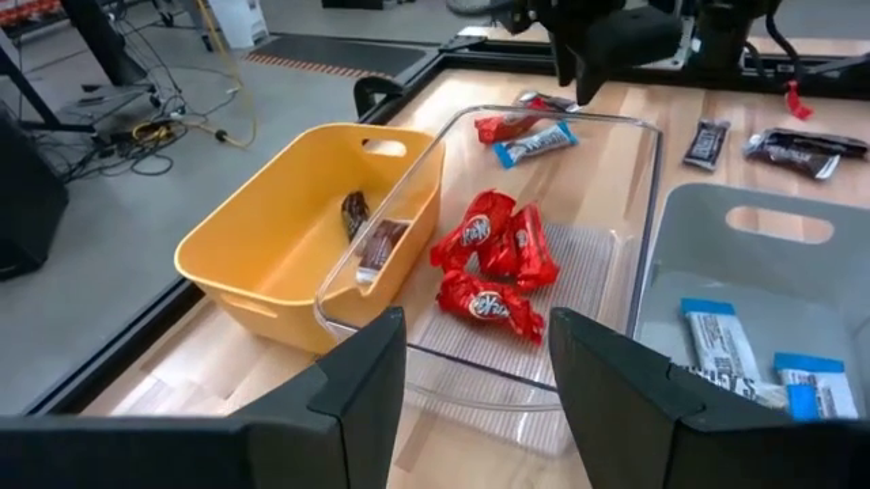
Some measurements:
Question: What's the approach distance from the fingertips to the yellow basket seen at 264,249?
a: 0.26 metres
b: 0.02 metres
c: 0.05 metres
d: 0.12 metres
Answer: a: 0.26 metres

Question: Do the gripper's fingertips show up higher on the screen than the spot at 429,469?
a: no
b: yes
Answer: b: yes

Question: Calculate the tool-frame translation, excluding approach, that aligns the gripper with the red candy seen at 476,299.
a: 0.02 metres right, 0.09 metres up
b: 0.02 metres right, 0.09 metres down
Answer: b: 0.02 metres right, 0.09 metres down

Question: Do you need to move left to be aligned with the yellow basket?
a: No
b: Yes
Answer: b: Yes

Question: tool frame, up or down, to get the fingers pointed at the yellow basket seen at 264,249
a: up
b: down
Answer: b: down

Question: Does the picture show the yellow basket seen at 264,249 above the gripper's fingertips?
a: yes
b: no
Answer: a: yes

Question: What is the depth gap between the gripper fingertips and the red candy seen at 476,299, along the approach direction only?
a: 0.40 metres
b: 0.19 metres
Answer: b: 0.19 metres

